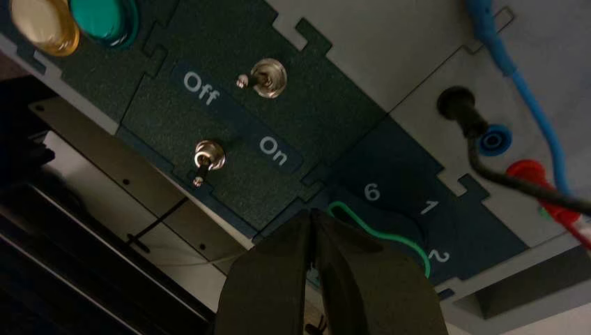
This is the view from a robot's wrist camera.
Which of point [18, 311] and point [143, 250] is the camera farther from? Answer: point [143, 250]
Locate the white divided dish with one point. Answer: Not found.
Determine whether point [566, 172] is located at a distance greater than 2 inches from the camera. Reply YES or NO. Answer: YES.
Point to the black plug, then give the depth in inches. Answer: [461, 107], 4.2 inches
